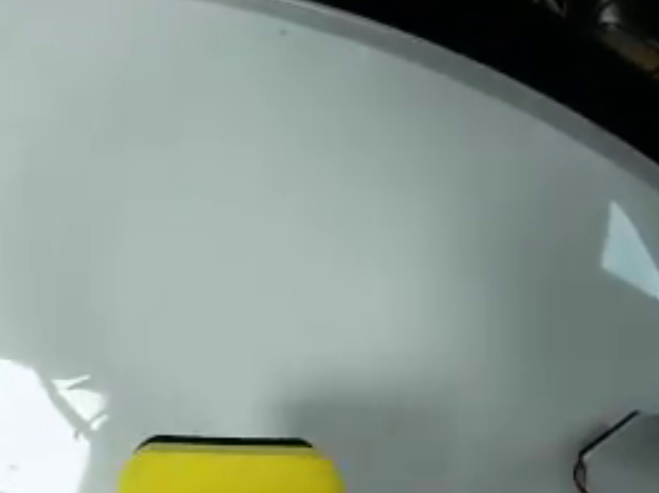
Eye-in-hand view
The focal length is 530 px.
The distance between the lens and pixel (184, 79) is 0.22m.
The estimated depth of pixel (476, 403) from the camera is 0.21m.
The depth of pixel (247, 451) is 0.09m.
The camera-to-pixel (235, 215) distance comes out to 0.21m.
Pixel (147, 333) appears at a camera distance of 0.20m.
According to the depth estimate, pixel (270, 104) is 0.22m from the camera.
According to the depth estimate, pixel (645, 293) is 0.23m from the camera.
